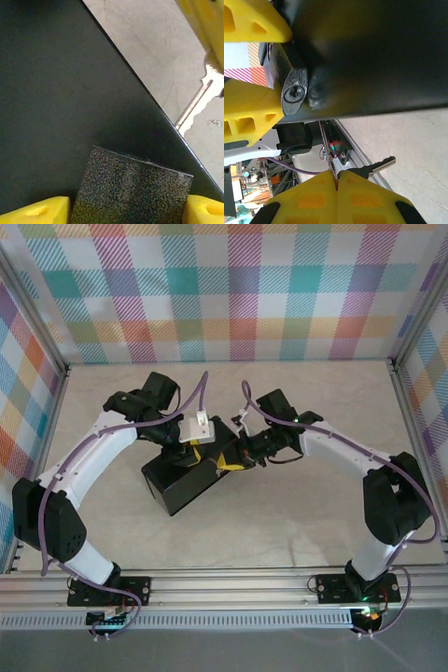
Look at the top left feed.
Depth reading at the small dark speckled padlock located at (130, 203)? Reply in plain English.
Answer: It's 8.4 cm away.
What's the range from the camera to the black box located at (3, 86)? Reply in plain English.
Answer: About 10.1 cm.
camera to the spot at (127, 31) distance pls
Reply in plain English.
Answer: 27.8 cm or so.
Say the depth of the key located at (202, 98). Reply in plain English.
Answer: The depth is 10.2 cm.
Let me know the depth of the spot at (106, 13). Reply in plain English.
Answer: It's about 28.1 cm away.
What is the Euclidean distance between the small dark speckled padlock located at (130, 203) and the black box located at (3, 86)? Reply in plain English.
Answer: Roughly 5.8 cm in a straight line.
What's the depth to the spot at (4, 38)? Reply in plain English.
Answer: About 10.3 cm from the camera.
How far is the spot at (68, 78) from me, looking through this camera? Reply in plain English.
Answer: Approximately 10.0 cm.
